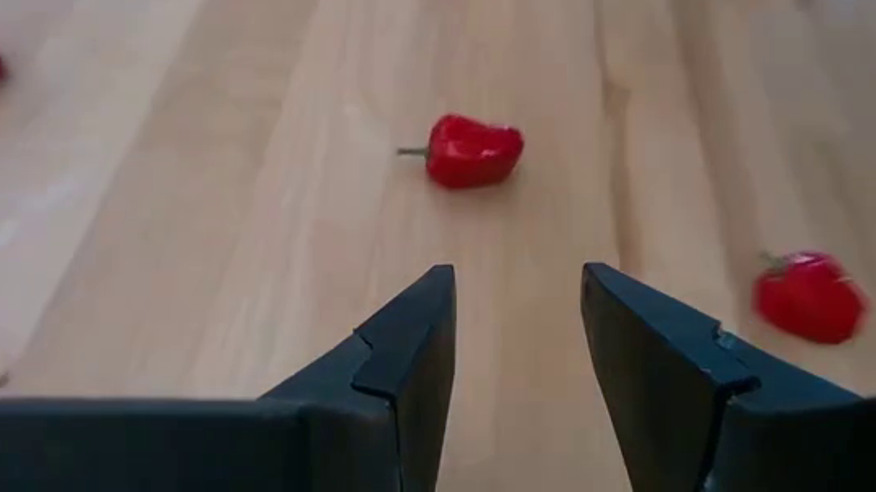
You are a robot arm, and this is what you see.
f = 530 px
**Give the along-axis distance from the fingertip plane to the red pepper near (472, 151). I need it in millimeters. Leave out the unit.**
92

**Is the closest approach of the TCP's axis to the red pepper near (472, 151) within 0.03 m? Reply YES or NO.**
YES

